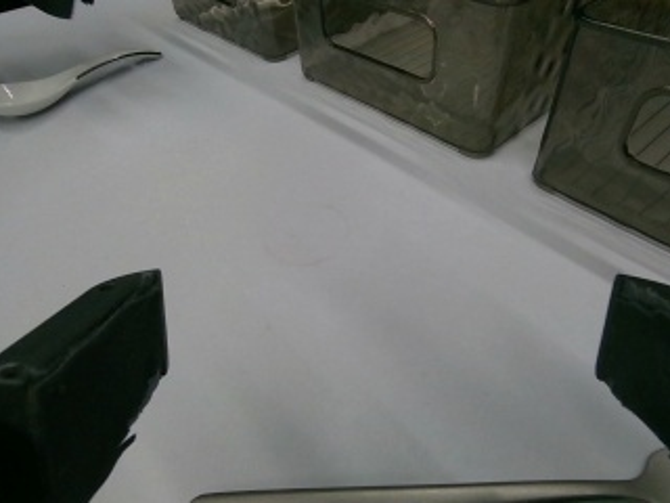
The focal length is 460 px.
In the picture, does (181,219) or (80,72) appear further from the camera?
(80,72)

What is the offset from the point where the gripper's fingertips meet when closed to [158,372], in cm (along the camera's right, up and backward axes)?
(-3.9, -1.4, 3.4)

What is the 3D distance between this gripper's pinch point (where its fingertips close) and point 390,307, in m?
0.07

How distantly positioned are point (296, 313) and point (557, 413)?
0.315ft

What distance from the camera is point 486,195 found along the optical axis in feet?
0.70

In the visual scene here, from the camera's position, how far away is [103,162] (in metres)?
0.26

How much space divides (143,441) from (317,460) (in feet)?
0.19

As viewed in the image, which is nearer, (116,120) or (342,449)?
(342,449)

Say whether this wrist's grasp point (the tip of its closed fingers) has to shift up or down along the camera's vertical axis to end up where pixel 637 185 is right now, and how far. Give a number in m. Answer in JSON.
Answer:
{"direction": "up", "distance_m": 0.033}

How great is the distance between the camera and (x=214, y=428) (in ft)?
0.49

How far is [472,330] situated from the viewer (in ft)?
0.54

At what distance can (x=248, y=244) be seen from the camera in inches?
8.09

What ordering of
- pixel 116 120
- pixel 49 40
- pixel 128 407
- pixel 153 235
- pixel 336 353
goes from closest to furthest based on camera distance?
pixel 128 407 → pixel 336 353 → pixel 153 235 → pixel 116 120 → pixel 49 40

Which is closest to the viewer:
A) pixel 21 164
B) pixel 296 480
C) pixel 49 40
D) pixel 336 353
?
pixel 296 480

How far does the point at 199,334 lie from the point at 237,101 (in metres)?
0.18

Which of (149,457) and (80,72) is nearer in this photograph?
(149,457)

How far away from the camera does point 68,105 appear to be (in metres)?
0.31

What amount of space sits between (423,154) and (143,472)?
19.0 centimetres

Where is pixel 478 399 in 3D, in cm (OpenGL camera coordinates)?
(4.7, -4.8, -14.8)

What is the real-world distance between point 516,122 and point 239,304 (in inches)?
6.58

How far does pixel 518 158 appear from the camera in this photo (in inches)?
9.12

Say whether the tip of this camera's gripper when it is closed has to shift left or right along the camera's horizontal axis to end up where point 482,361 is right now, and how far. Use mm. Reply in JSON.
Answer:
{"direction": "right", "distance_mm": 42}

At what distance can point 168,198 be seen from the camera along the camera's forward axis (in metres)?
0.23

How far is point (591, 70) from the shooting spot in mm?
170

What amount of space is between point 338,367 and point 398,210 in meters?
0.09

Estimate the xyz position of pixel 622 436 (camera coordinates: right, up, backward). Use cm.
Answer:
(8.7, -5.6, -13.6)

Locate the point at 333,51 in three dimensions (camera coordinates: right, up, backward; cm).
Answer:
(-0.1, 12.0, -27.1)
